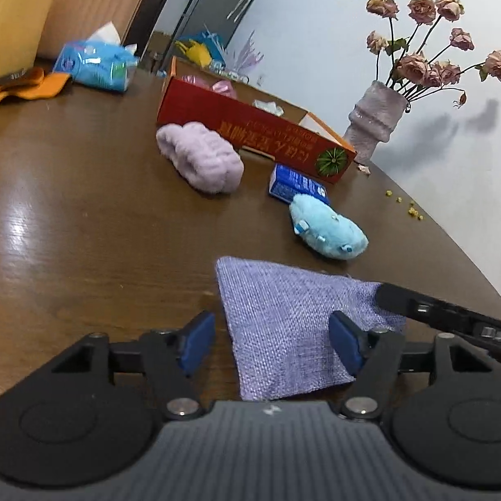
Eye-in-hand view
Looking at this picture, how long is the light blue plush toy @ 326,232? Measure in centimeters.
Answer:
8.8 centimeters
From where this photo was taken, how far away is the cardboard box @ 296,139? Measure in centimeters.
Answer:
45.7 centimeters
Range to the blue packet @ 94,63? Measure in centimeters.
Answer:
35.3 centimeters
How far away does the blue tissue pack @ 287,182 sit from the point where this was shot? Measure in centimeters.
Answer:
36.1 centimeters
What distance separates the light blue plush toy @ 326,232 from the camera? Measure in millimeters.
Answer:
293 millimeters
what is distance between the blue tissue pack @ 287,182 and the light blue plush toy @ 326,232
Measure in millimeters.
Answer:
98 millimeters
